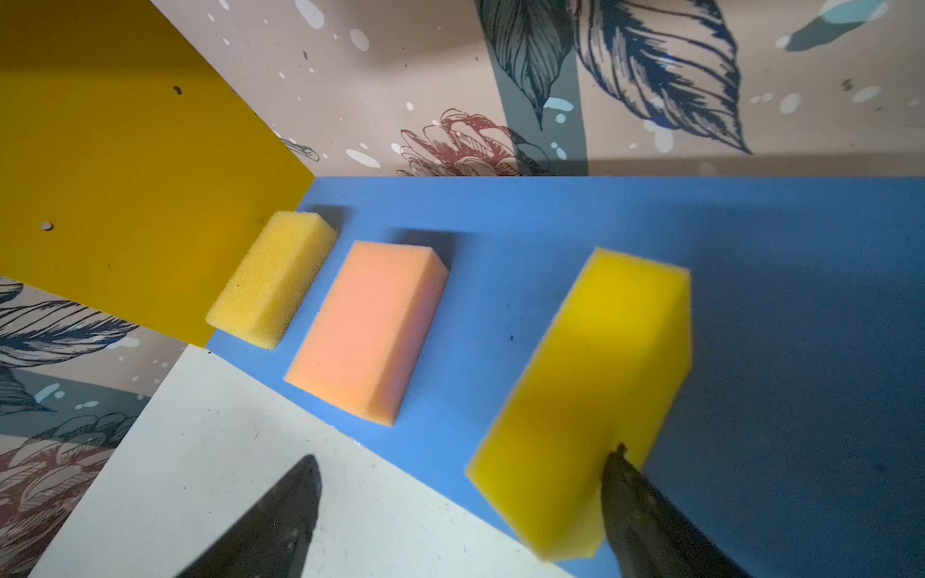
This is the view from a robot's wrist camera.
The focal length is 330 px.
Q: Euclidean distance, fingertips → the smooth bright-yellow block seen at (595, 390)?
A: 1.8in
